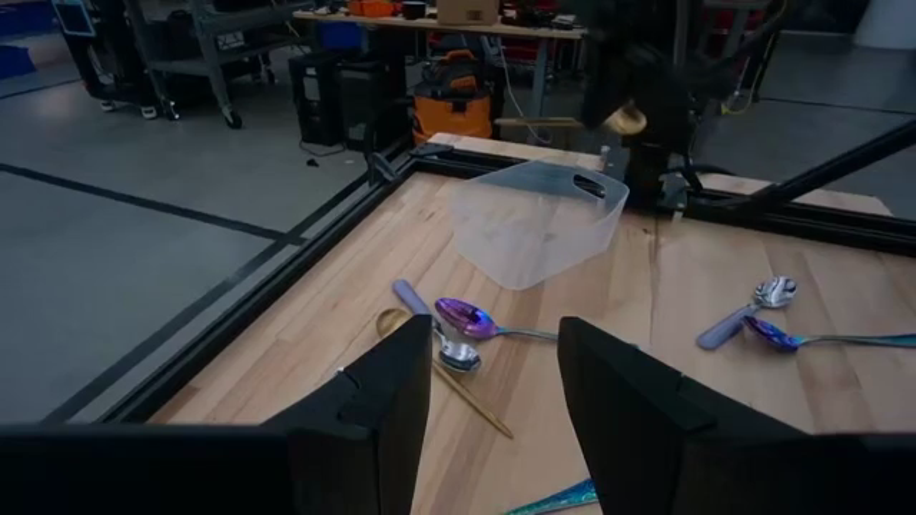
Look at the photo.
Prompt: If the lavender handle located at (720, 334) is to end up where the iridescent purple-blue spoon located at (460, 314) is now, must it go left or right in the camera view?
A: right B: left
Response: B

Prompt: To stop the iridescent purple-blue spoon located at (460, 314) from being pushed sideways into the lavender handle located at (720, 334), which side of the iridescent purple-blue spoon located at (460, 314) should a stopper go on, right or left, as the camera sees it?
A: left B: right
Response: B

